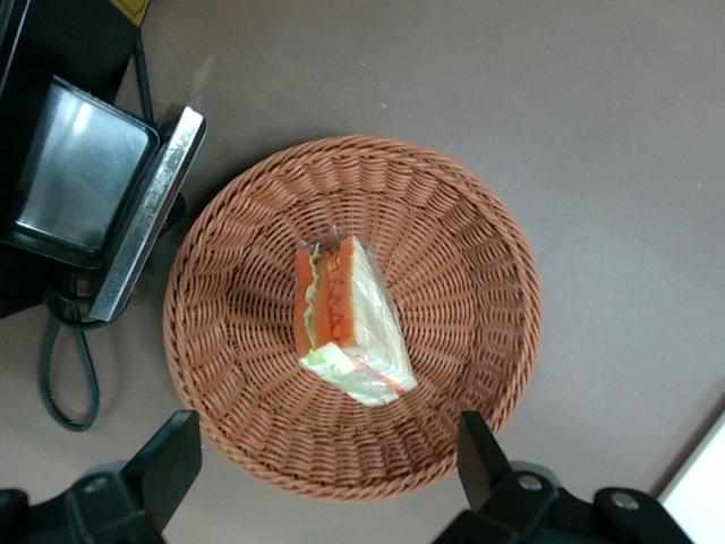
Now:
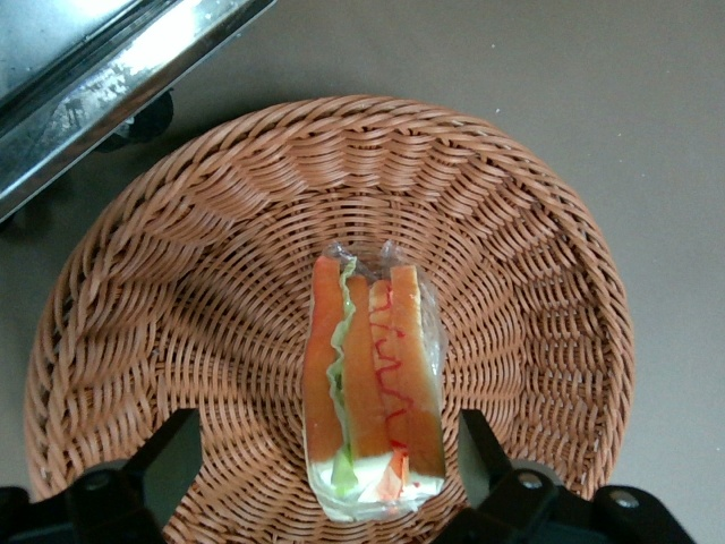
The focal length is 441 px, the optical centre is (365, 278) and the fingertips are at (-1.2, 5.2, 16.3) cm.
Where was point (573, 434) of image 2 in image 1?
[507, 351]
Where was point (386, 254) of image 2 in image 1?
[336, 234]
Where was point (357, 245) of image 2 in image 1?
[319, 234]
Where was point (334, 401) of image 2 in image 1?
[306, 328]
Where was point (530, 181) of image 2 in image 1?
[429, 169]
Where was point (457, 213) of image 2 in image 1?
[395, 195]
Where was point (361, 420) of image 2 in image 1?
[319, 332]
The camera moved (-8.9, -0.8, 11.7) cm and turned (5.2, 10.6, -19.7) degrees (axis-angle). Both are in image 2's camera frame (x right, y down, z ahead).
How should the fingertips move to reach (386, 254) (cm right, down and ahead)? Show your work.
Same point in image 1: (336, 234)
Lens distortion: small
Corrected for the turn = (336, 234) rotated by (-5.2, -10.6, 19.7) degrees = (264, 251)
Parallax in x = 264 - 386 = -122 px
Pixels from centre = 264 - 365 = -101 px
Depth = (focal length * move right - pixels from centre * move ahead) / parallax = (441 * (-8.9) - (-101) * 11.7) / (-122) = (-3924.9 - (-1181.7)) / (-122) = -2743.2 / (-122) = 22.5 cm
Right of the camera = (x - centre x) * depth / focal length = (386 - 365) * 22.5 / 441 = 1.1 cm
Down from the camera = (y - centre y) * depth / focal length = (254 - 278) * 22.5 / 441 = -1.2 cm
Offset = (right, down, depth) - fingertips = (1.1, -1.2, 22.5) - (-1.2, 5.2, 16.3) = (2.3, -6.4, 6.2) cm
Would closing now pinch that exact spot? no
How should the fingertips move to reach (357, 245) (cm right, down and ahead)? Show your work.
Same point in image 1: (319, 234)
Lens distortion: small
Corrected for the turn = (319, 234) rotated by (-5.2, -10.6, 19.7) degrees = (248, 245)
Parallax in x = 248 - 357 = -109 px
Pixels from centre = 248 - 365 = -117 px
Depth = (focal length * move right - pixels from centre * move ahead) / parallax = (441 * (-8.9) - (-117) * 11.7) / (-109) = (-3924.9 - (-1368.9)) / (-109) = -2556 / (-109) = 23.4 cm
Right of the camera = (x - centre x) * depth / focal length = (357 - 365) * 23.4 / 441 = -0.4 cm
Down from the camera = (y - centre y) * depth / focal length = (245 - 278) * 23.4 / 441 = -1.8 cm
Offset = (right, down, depth) - fingertips = (-0.4, -1.8, 23.4) - (-1.2, 5.2, 16.3) = (0.8, -7.0, 7.1) cm
Would closing now pinch that exact spot? no
